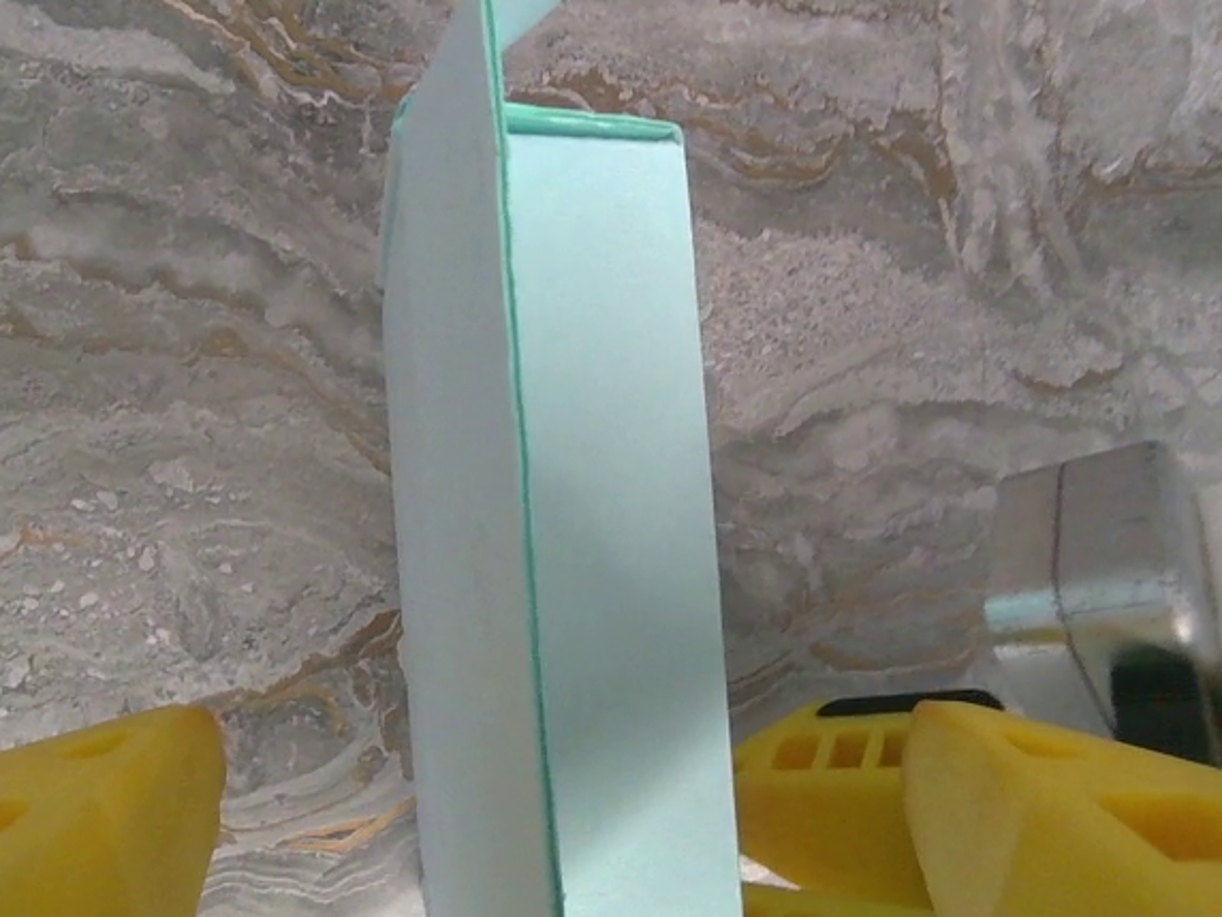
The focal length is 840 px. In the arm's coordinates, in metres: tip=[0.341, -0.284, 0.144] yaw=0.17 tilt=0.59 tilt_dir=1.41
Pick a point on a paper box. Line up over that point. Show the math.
Paper box: at (592, 567)
Spot straight below the gripper: (533, 721)
Error right in the picture ≈ 0.008 m
Error up in the picture ≈ 0.020 m
Picture right, in the arm's axes = (cos(yaw), sin(yaw)) = (cos(0.17), sin(0.17)) = (0.986, 0.169)
Picture up, in the arm's axes = (-sin(yaw), cos(yaw)) = (-0.169, 0.986)
Move = error right × picture right + error up × picture up = 0.008 × (0.986, 0.169) + 0.020 × (-0.169, 0.986) = (0.005, 0.021) m
Target = tip + move = (0.341, -0.284) + (0.005, 0.021) = (0.346, -0.263) m
Distance to move = √(0.005² + 0.021²) = 0.022 m
Lined up before moving (within 0.02 m)? 0.022 ≥ 0.02, so no
